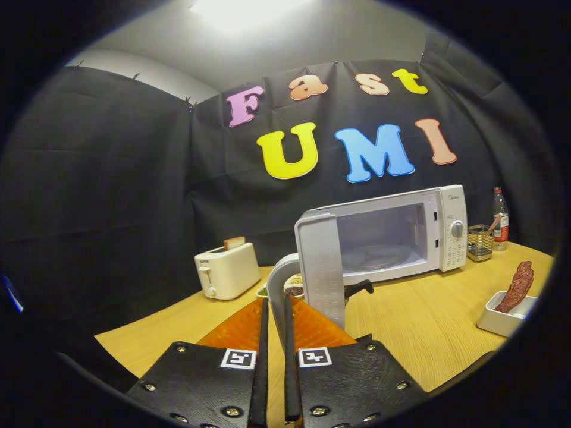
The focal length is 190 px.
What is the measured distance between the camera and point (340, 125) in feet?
2.798

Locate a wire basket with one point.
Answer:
[479, 242]

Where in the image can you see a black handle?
(359, 288)

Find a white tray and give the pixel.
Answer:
(504, 318)

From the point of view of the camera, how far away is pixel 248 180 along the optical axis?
38.31 inches

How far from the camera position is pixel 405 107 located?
750 millimetres

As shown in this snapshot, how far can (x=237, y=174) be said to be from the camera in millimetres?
993

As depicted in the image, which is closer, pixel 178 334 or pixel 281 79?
pixel 178 334

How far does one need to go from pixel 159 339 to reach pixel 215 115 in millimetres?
1342

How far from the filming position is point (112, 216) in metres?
0.596

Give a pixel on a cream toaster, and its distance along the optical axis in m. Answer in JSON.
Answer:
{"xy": [226, 270], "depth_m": 0.505}

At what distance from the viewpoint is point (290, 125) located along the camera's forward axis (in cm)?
93.3

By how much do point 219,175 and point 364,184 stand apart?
75.1 centimetres

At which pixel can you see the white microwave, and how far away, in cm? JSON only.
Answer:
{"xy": [444, 226], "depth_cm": 33.4}

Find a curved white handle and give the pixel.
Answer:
(275, 279)

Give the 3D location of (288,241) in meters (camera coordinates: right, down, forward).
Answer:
(0.016, 0.145, 0.903)

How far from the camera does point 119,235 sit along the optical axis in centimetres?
61.5

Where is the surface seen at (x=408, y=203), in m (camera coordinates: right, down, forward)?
(0.281, -0.032, 0.383)

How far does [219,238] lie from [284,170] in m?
0.522

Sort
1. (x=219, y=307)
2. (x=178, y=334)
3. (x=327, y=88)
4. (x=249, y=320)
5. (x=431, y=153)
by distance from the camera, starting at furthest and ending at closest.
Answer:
(x=327, y=88)
(x=431, y=153)
(x=219, y=307)
(x=178, y=334)
(x=249, y=320)

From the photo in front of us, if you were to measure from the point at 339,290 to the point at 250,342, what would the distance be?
7.4cm

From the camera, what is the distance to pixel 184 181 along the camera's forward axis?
1.001 metres

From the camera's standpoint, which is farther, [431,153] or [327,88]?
[327,88]
